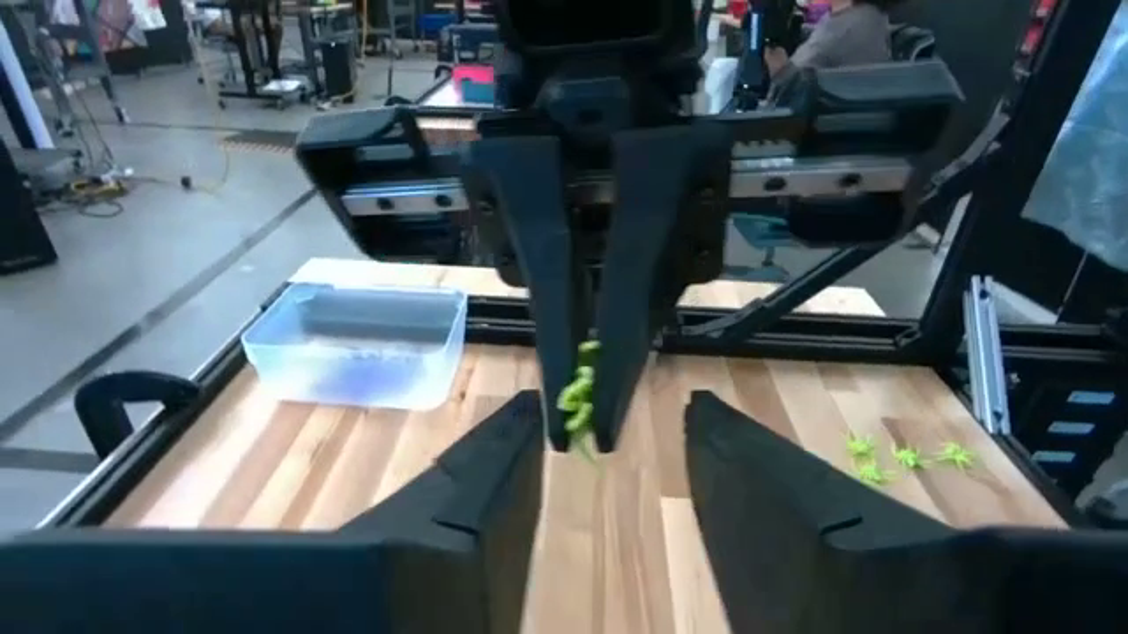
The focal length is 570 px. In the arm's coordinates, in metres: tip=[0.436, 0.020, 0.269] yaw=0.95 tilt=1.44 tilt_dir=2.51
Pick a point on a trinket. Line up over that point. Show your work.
Trinket: at (582, 374)
Spot straight below the gripper: below the picture
Error right in the picture: about -0.006 m
Error up in the picture: about 0.026 m
Picture right, in the arm's axes = (cos(yaw), sin(yaw)) = (cos(0.95), sin(0.95)) = (0.582, 0.813)
Picture up, in the arm's axes = (-sin(yaw), cos(yaw)) = (-0.813, 0.582)
Move = error right * picture right + error up * picture up = -0.006 * (0.582, 0.813) + 0.026 * (-0.813, 0.582) = (-0.025, 0.010) m
Target = tip + move = (0.436, 0.020) + (-0.025, 0.010) = (0.411, 0.030) m
Distance to move = sqrt((-0.025)^2 + 0.010^2) = 0.027 m
Lined up before moving (within 0.02 m)? 0.027 >= 0.02, so no
